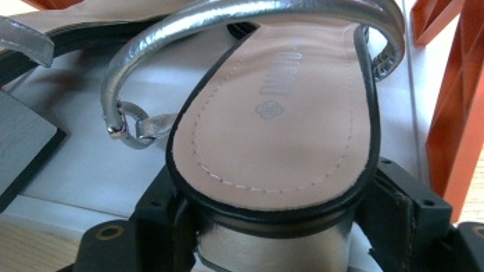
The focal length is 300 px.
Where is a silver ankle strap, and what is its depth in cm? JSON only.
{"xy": [221, 9], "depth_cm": 6.2}
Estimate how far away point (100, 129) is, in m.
0.153
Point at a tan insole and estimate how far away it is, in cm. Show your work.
Pixel: (271, 142)
Endpoints: (182, 116), (368, 116)
Size in the image = 368 − 182 = 186 px
Real size ≈ 4.6 cm
Distance = focal length × real size / size in the image = 300 × 4.6 / 186 = 7.4 cm
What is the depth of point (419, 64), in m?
0.158
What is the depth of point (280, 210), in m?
0.059
